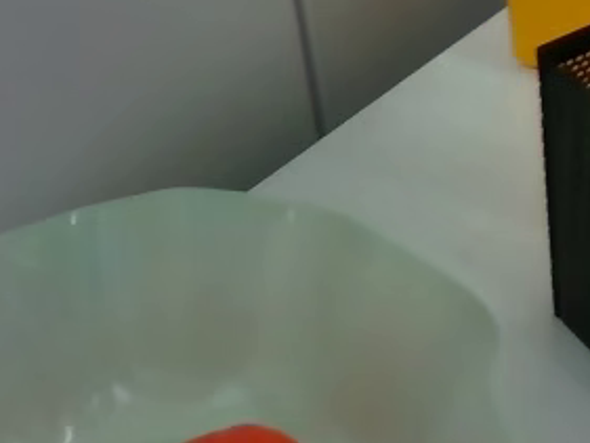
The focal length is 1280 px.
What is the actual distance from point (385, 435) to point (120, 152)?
0.166 m

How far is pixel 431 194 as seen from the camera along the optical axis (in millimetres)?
489

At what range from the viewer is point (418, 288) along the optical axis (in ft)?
1.258

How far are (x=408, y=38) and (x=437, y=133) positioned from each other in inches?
4.19

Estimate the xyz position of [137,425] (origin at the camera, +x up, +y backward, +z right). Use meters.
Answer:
(-0.067, -0.421, -0.052)

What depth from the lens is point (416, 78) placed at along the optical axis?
1.790 ft

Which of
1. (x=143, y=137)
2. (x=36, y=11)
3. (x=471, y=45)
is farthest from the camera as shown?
(x=471, y=45)

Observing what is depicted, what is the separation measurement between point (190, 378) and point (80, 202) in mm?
96

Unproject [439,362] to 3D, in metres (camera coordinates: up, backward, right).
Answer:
(-0.040, -0.373, 0.041)

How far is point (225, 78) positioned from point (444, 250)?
121mm

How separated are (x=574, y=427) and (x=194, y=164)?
7.75 inches

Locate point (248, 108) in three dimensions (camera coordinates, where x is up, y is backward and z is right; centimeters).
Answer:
(4.8, -53.9, -1.9)

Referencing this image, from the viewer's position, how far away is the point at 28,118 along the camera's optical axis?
45.0 centimetres

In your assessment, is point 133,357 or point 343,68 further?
point 343,68

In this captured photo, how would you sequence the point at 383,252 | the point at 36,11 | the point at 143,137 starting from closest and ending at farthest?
the point at 383,252, the point at 36,11, the point at 143,137

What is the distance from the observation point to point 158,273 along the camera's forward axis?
42.1cm

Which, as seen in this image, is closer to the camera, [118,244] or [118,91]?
[118,244]

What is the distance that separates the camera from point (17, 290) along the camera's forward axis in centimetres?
41.3

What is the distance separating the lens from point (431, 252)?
0.466 m

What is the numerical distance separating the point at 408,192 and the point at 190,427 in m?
0.132

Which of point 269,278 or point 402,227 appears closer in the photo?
point 269,278

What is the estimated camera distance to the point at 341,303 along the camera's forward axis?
1.316 ft

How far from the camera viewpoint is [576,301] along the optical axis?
41.4 cm
